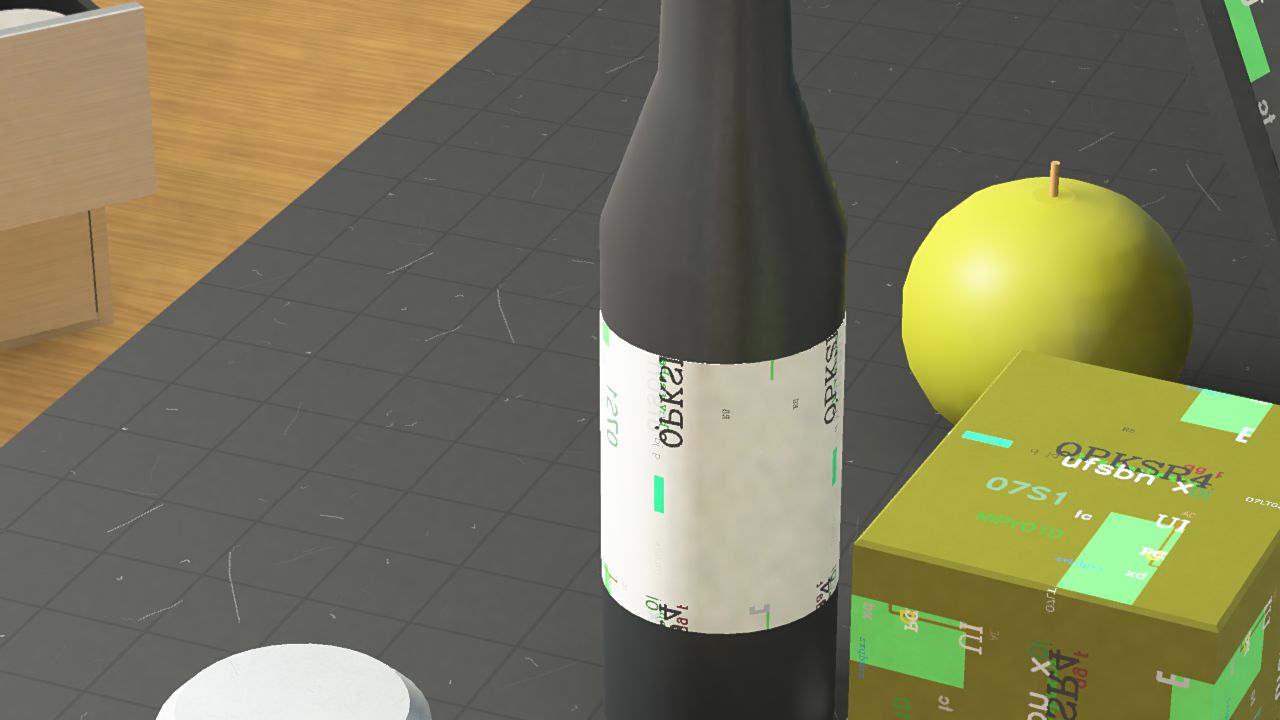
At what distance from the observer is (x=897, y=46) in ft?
4.33

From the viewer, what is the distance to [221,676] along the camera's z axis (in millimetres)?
697

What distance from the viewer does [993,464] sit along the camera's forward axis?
1.963 feet

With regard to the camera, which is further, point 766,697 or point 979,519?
point 766,697

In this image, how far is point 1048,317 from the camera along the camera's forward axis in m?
1.00

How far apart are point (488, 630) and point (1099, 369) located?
14.33 inches

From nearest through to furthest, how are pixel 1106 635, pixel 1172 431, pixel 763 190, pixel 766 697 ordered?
pixel 1106 635 → pixel 1172 431 → pixel 763 190 → pixel 766 697

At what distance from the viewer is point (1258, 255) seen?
92.2 centimetres

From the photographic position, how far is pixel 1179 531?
579 mm

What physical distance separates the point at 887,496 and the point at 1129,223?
0.10m

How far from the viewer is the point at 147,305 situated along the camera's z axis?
106.19 inches

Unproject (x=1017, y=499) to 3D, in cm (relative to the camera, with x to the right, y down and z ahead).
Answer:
(6.2, 2.3, 58.8)

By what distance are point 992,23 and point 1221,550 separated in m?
0.78

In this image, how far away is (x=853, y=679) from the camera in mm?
588

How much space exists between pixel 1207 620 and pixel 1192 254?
622mm

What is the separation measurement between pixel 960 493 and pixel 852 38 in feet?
2.46

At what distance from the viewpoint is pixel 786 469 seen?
870 millimetres

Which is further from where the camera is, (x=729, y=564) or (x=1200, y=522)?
(x=729, y=564)

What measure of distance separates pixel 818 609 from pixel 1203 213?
346 millimetres

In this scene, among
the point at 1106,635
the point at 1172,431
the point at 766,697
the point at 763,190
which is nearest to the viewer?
the point at 1106,635

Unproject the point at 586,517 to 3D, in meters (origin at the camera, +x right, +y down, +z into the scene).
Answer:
(-0.015, 0.045, 1.017)

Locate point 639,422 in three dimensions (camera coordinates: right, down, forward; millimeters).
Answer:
(0, 15, 869)
